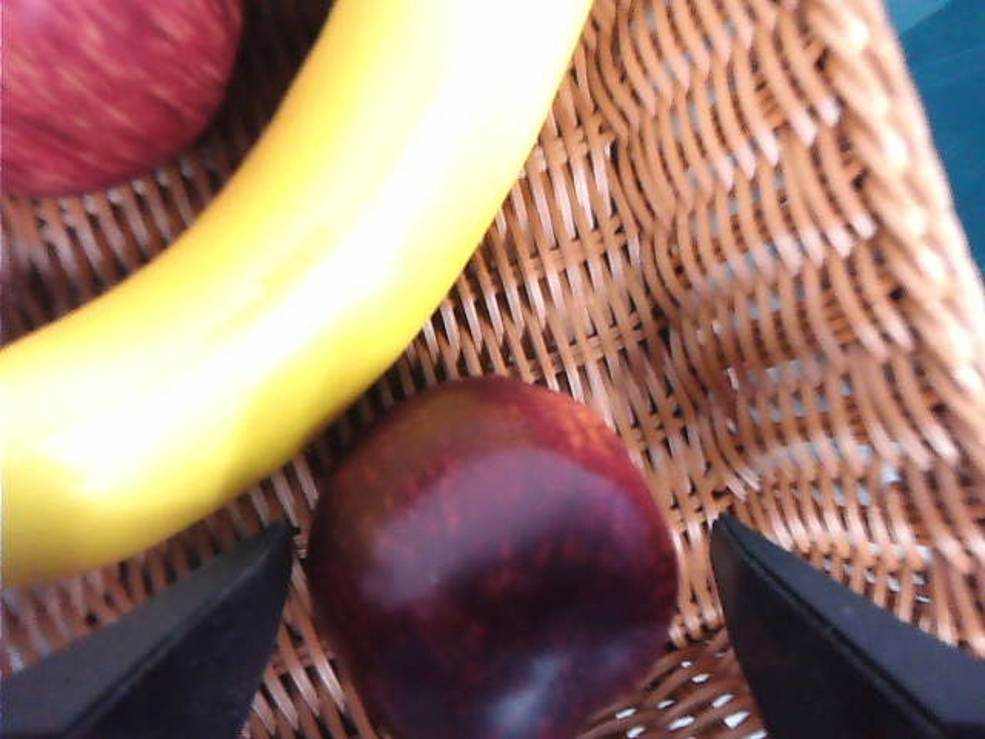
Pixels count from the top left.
* **the yellow banana at 310,277 left or right of hand:** Left.
* **alignment offset from the gripper's centerline to the wicker basket at 739,308:** 0.048 m to the right, 0.032 m up.
* **the red fruit at 108,79 lateral side vs the fingertips:** Left.
* **distance from fingertips to the plum at 493,556:** 0.028 m.
* **the yellow banana at 310,277 ahead of fingertips along the approach axis:** 0.006 m.
